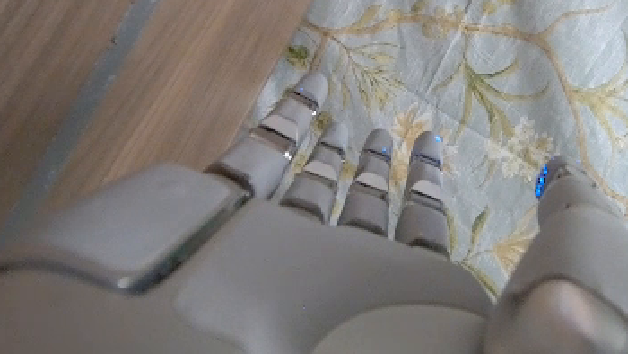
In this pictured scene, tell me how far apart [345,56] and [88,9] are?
1.035 ft

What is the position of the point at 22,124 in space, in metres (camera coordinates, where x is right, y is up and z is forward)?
(-0.123, 0.023, 0.204)

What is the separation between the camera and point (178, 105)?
319 mm

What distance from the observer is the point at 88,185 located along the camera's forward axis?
0.276m

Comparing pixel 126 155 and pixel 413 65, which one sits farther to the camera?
pixel 413 65

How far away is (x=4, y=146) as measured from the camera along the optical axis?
203 millimetres

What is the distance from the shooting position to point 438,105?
18.34 inches

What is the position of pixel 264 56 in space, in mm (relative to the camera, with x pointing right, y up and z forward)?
(-48, 117, 427)

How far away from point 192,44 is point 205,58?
1.12 inches

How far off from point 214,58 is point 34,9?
0.158 meters

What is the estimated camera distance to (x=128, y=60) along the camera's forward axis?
0.240m

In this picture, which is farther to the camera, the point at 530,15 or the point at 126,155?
the point at 530,15

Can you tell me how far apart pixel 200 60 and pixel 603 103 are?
0.452 m

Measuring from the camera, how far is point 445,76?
0.460 metres

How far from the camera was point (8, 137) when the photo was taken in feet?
0.660

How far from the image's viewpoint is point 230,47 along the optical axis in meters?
0.344

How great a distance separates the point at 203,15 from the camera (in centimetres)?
28.1

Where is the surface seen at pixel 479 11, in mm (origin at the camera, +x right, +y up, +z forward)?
(202, 186, 441)

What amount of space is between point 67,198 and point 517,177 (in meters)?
0.438

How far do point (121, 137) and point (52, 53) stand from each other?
0.086 m
